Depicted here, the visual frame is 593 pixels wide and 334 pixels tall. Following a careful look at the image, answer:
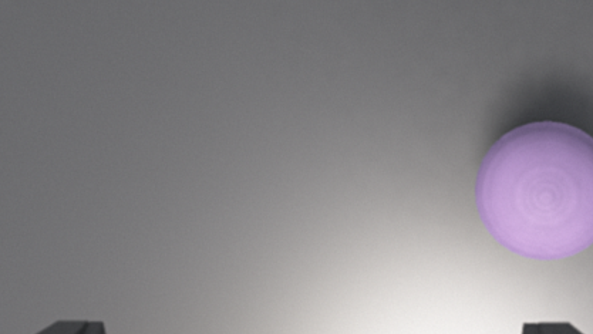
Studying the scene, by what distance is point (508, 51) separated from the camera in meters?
0.351

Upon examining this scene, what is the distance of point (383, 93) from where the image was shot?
0.368 m

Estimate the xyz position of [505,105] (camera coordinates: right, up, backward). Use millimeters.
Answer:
(93, 27, -352)

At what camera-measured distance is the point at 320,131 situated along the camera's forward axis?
0.377 metres

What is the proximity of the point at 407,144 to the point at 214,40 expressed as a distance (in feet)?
0.346

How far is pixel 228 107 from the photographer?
38.9 centimetres

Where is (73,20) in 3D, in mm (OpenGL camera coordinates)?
(-110, 72, -410)

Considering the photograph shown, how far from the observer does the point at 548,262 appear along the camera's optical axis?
35.0 cm

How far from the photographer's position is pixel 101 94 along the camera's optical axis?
16.06 inches

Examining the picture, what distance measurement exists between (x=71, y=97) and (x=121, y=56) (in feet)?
0.112

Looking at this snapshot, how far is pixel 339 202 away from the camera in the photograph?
1.234 feet

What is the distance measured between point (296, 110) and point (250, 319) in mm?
104

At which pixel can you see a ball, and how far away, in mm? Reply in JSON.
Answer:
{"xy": [546, 191], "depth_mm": 294}

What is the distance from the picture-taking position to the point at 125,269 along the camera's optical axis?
40.9cm
